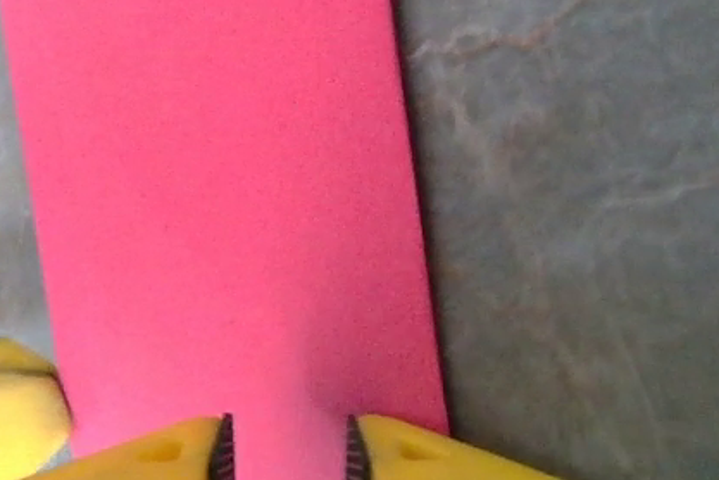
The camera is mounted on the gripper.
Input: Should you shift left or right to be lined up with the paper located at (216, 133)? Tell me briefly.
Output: From what I can see, left.
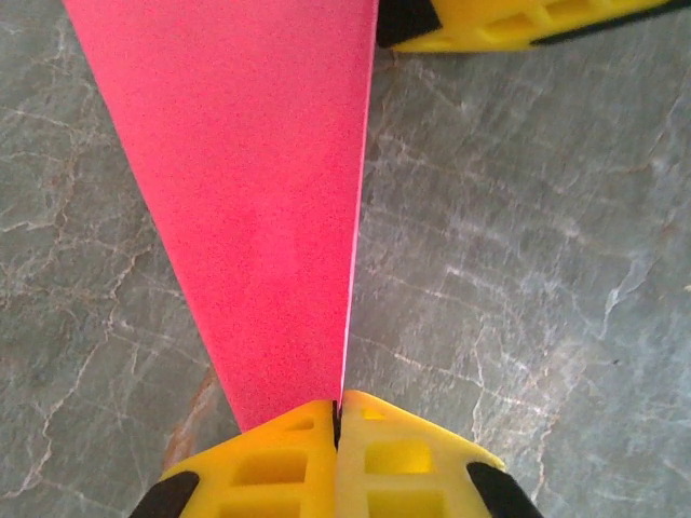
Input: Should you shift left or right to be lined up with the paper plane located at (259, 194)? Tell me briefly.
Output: From what I can see, left.
